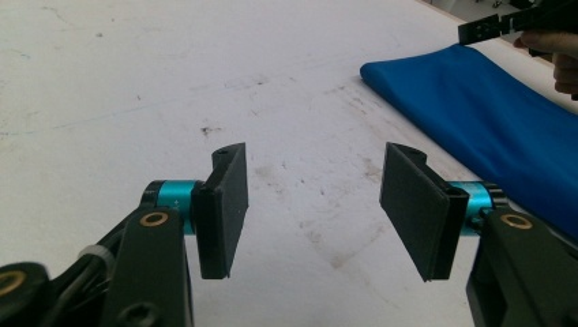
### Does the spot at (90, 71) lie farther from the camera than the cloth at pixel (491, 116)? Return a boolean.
False

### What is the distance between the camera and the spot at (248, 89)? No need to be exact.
About 24cm.

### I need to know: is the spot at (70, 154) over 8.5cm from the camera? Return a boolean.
True

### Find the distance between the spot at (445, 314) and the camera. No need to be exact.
About 14cm.

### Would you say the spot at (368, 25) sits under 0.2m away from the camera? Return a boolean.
False

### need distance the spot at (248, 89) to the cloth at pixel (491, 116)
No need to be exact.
About 23cm.

